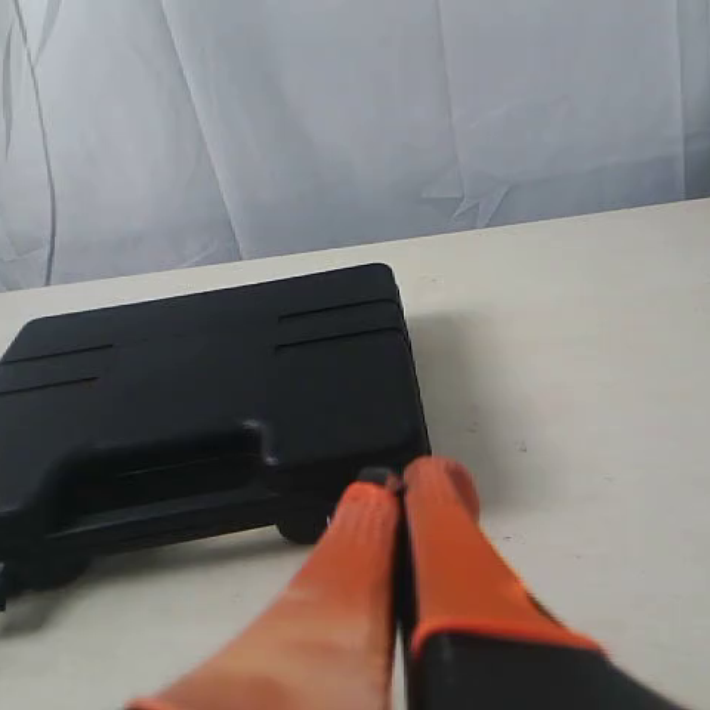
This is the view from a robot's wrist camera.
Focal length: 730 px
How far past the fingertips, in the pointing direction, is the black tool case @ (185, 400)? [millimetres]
Roughly 264 mm
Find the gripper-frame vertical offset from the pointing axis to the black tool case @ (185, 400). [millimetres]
Down by 109 mm
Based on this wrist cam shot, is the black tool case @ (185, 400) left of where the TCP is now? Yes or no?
Yes
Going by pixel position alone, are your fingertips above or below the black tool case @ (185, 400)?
Below
